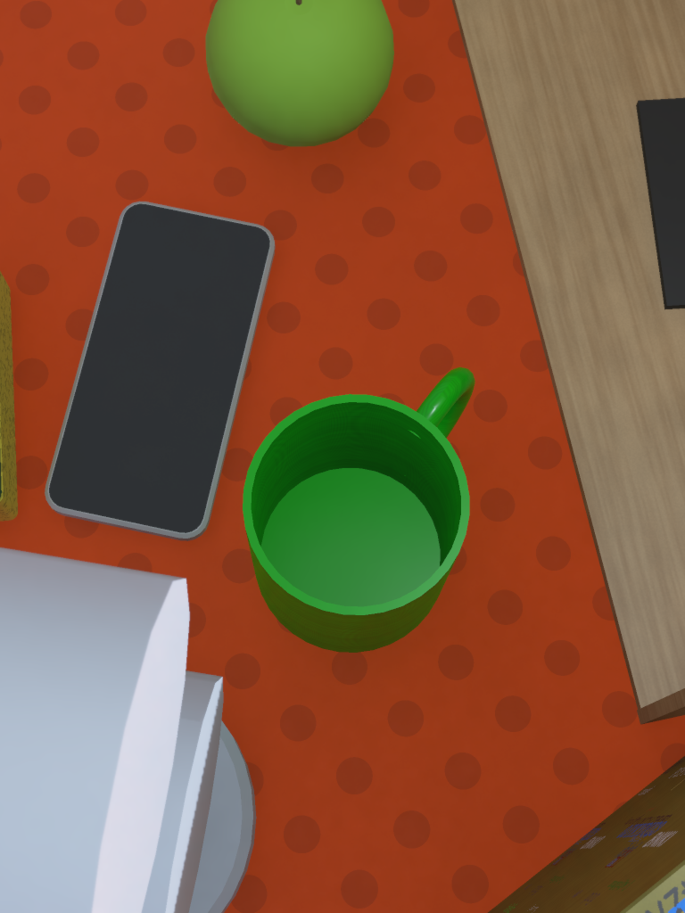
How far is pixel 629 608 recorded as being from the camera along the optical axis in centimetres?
60.4

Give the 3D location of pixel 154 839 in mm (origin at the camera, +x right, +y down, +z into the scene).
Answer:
(-41, 84, 322)

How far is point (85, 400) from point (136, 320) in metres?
0.042

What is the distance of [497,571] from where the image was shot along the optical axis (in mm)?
613

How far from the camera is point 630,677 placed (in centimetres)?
60.1

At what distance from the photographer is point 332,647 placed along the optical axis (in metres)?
0.595

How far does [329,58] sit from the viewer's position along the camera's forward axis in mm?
599

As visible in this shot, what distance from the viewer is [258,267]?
0.639m

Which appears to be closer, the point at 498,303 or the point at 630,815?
the point at 630,815

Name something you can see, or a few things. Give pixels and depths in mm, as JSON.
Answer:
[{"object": "phone", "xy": [161, 372], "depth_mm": 625}]

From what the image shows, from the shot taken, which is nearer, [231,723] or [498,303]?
[231,723]

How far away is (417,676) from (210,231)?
21.3 cm

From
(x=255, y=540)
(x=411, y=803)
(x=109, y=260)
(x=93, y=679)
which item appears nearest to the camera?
(x=93, y=679)

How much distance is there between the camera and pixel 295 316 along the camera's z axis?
0.642 m

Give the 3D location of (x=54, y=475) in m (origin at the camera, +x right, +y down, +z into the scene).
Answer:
(-0.120, 0.008, 0.613)

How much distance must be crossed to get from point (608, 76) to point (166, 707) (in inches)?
17.98

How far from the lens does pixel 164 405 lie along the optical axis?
621mm

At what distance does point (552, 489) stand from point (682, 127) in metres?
0.177
